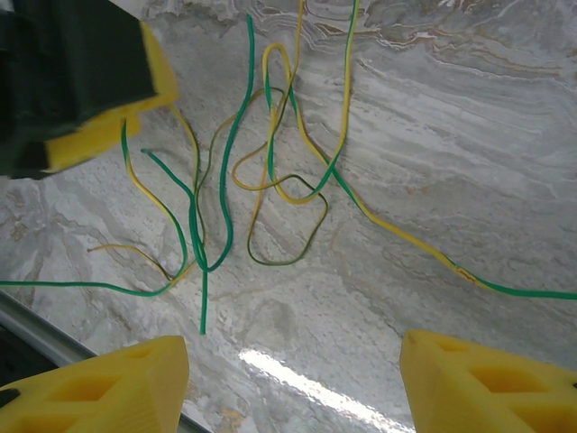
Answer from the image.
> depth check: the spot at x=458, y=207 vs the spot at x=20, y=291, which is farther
the spot at x=20, y=291
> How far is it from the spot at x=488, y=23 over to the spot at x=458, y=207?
10 centimetres
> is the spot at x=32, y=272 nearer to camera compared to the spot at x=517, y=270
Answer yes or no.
no
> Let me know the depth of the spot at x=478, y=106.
18 centimetres
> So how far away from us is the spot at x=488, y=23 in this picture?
19 centimetres
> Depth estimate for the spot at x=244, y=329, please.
21 centimetres
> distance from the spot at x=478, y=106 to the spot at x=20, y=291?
37 centimetres
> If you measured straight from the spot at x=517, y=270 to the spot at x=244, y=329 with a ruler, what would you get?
15 centimetres
